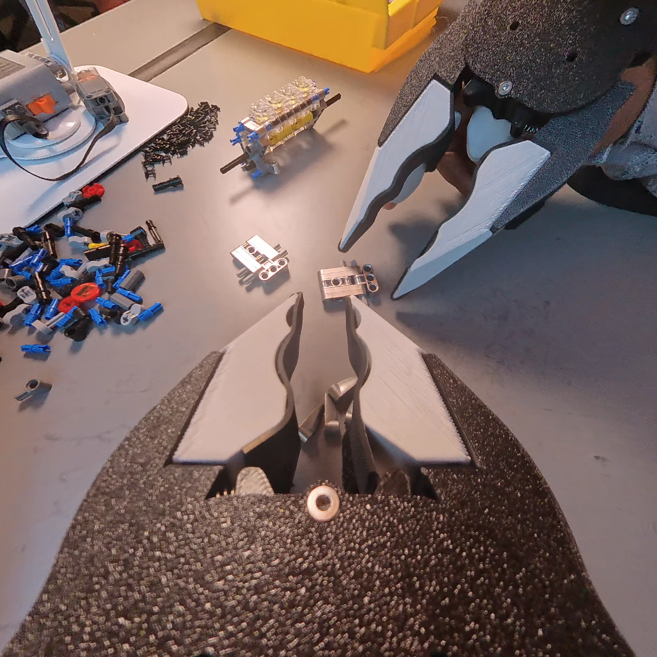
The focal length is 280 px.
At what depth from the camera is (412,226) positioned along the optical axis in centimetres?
22.4

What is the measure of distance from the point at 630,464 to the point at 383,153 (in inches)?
8.77

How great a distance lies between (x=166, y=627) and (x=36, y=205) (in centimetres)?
31.2

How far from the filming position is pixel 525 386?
0.17 meters

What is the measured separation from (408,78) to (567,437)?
0.22 metres

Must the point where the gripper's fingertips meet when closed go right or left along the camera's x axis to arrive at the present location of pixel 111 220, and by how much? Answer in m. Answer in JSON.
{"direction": "left", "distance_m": 0.174}

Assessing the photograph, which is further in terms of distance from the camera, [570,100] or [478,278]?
[478,278]

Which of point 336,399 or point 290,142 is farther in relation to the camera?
point 290,142

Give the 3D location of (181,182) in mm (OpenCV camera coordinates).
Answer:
(-126, -125, 236)

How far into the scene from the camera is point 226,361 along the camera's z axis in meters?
0.09

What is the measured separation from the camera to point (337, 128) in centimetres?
27.8

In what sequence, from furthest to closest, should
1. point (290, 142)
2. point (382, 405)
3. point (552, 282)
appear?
point (290, 142), point (552, 282), point (382, 405)

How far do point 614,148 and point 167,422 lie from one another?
0.29 meters

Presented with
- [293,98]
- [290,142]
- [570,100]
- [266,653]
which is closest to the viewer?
[266,653]

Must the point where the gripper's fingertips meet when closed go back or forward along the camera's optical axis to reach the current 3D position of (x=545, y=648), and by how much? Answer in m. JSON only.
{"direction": "back", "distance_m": 0.116}

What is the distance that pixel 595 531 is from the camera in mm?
137

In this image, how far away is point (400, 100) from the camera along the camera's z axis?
0.16 meters

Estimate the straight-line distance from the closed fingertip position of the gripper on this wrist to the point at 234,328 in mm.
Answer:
71

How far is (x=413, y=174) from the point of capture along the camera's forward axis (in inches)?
7.40

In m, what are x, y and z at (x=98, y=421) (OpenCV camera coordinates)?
(-0.130, 0.053, 0.156)

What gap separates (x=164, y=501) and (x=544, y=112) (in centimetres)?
20.4

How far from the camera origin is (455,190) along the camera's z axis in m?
0.24

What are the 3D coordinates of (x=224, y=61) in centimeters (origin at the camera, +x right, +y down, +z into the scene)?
(-12.5, -32.0, 33.0)

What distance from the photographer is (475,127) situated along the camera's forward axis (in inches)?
6.33

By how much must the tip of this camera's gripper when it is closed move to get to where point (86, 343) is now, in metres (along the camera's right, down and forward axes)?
(-0.155, 0.024, 0.024)

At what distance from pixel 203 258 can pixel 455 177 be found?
0.638 feet

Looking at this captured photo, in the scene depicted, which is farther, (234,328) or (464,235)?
(234,328)
